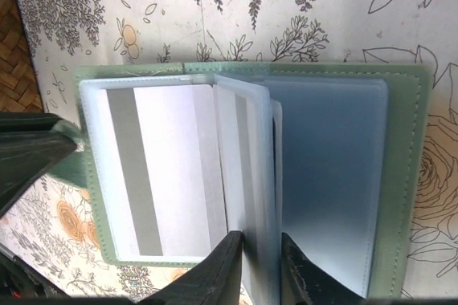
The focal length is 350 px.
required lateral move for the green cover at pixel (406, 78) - Right.
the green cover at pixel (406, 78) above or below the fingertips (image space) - Above.
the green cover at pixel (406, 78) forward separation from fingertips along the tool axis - 0.020 metres.
